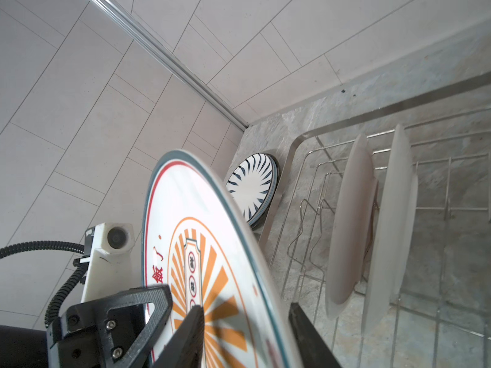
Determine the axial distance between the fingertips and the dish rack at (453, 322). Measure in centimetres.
7.0 cm
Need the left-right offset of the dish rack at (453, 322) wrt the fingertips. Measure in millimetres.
right: 209 mm
